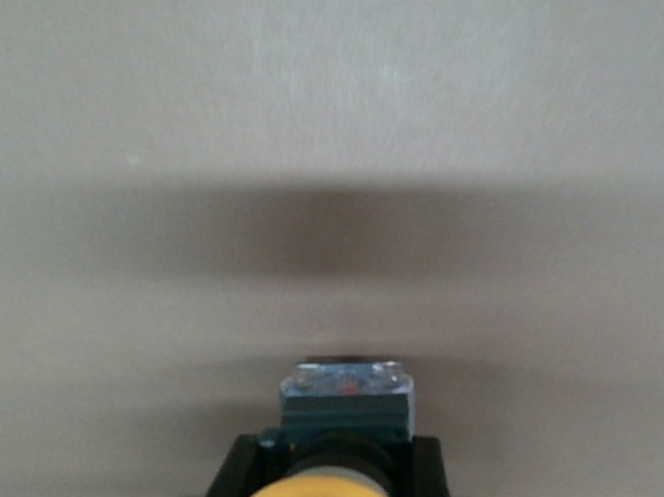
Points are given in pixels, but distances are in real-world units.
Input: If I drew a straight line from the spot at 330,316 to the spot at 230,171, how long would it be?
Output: 5.5 cm
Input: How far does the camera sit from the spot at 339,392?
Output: 16.4 cm
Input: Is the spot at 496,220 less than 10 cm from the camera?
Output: no
